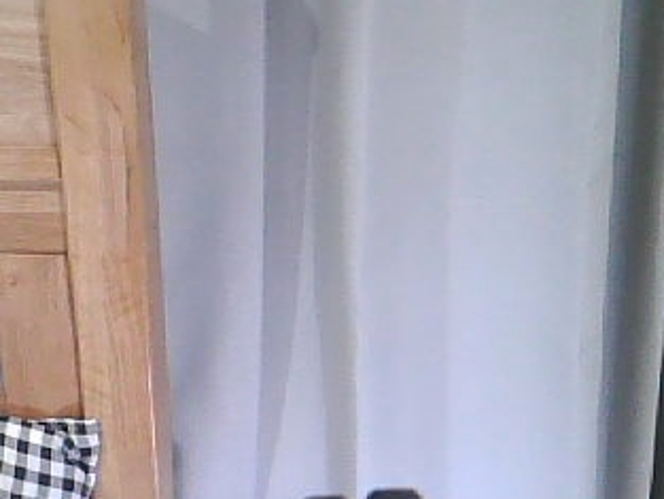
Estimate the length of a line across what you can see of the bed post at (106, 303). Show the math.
Actual span ≈ 7.0 cm
Endpoints: (71, 305), (160, 300)
Apparent span = sqrt((160 - 71)^2 + (305 - 300)^2) = 89 px
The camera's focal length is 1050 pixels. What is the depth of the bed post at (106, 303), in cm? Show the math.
Depth = focal length * actual span / apparent span = 1050 * 7.0 / 89 = 82.6 cm
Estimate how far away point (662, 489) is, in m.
1.133
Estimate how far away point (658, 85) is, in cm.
97.0
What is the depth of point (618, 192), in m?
0.988
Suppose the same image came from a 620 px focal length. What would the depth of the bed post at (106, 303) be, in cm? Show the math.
Depth = focal length * actual span / apparent span = 620 * 7.0 / 89 = 48.8 cm
